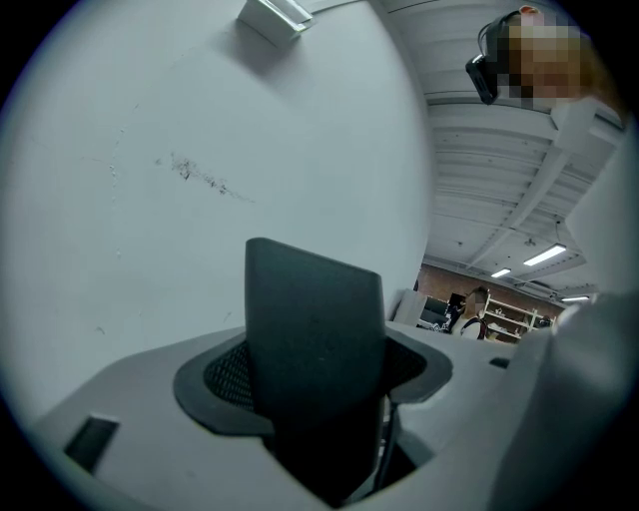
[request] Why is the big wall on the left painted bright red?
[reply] It isn't red; it's whitish.
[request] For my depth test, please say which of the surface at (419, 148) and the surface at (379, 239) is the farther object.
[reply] It would be the surface at (419, 148).
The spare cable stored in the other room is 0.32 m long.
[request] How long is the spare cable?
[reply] The spare cable is 0.32 m long.
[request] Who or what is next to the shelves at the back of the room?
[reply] A person with dark hair is next to the shelves.
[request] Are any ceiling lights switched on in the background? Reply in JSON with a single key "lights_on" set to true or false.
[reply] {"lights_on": true}
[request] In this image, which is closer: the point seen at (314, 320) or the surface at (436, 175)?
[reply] The point seen at (314, 320), it seems.
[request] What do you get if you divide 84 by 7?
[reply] 12
